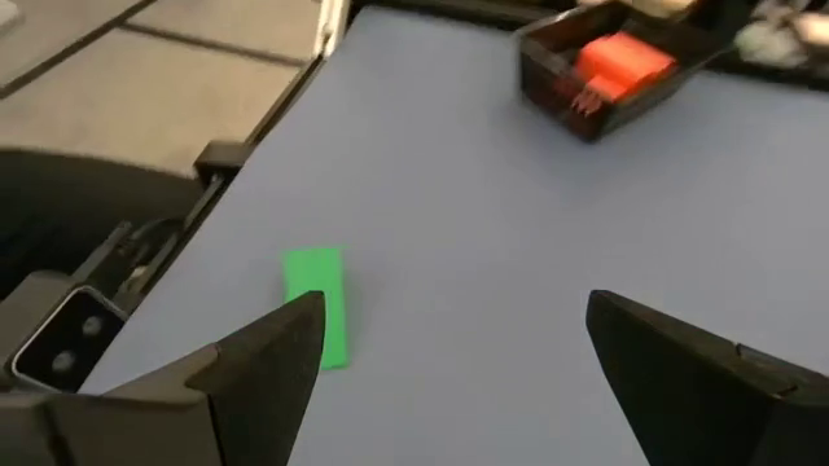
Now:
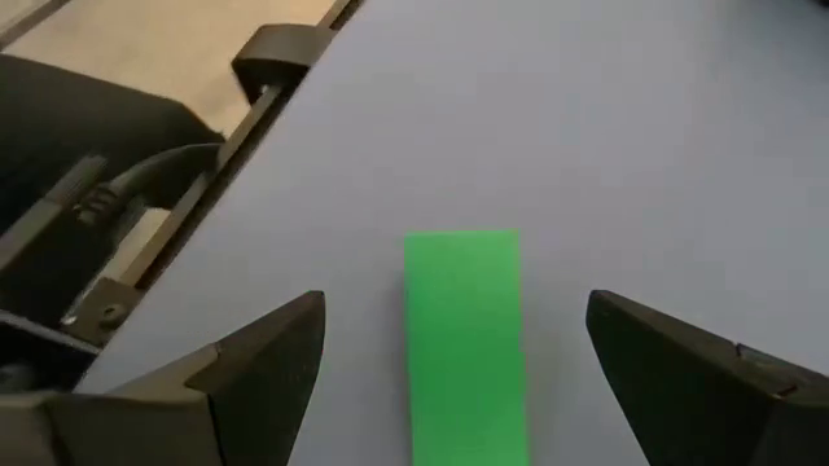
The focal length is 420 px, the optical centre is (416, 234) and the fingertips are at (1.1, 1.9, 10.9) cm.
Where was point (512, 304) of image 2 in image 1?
[335, 282]
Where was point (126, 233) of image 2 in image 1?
[136, 265]
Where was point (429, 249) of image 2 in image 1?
[294, 258]
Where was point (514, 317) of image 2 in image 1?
[336, 288]
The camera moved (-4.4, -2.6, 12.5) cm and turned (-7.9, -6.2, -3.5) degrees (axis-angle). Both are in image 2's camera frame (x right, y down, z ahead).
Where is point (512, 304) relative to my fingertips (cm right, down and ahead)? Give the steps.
Match in image 1: (335, 282)
Lens distortion: small
Corrected for the turn = (335, 282) rotated by (7.9, 6.2, 3.5) degrees = (381, 220)
Shift in x = 381 − 512 = -131 px
Pixels from centre = 381 − 416 = -35 px
Depth = (focal length × move right − pixels from centre × move ahead) ÷ shift = (420 × (-4.4) − (-35) × 12.5) ÷ (-131) = (-1848 − (-437.5)) ÷ (-131) = -1410.5 ÷ (-131) = 10.8 cm
Right of the camera = (x − centre x) × depth ÷ focal length = (512 − 416) × 10.8 ÷ 420 = 2.5 cm
Down from the camera = (y − centre y) × depth ÷ focal length = (304 − 234) × 10.8 ÷ 420 = 1.8 cm
From the fingertips = (right, down, depth) − fingertips = (2.5, 1.8, 10.8) − (1.1, 1.9, 10.9) = (1.4, -0.1, -0.1) cm
Would closing now pinch that exact spot? yes
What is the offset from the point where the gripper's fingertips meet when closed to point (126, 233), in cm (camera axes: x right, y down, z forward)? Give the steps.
Match in image 1: (136, 265)
Lens distortion: small
Corrected for the turn = (136, 265) rotated by (7.9, 6.2, 3.5) degrees = (197, 192)
Shift in x = 197 − 126 = 71 px
Pixels from centre = 197 − 416 = -219 px
Depth = (focal length × move right − pixels from centre × move ahead) ÷ shift = (420 × (-4.4) − (-219) × 12.5) ÷ 71 = (-1848 − (-2737.5)) ÷ 71 = 889.5 ÷ 71 = 12.5 cm
Right of the camera ≈ -8.8 cm
Down from the camera ≈ 0.0 cm
From the fingertips = (right, down, depth) − fingertips = (-8.8, 0.0, 12.5) − (1.1, 1.9, 10.9) = (-9.9, -1.9, 1.6) cm
Would closing now pinch that exact spot? no
